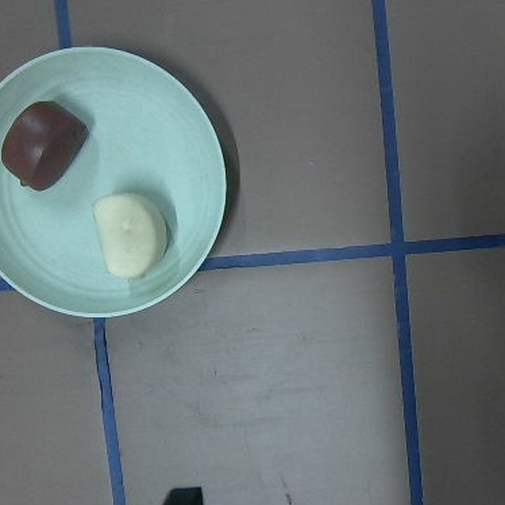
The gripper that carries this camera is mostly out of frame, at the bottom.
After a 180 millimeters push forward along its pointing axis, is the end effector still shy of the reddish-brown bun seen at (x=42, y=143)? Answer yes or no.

yes

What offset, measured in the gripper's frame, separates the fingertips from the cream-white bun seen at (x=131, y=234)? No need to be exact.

left 166 millimeters, up 55 millimeters and forward 297 millimeters

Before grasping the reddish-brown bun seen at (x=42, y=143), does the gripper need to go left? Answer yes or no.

yes

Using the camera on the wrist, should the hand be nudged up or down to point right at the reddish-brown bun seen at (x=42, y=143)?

up

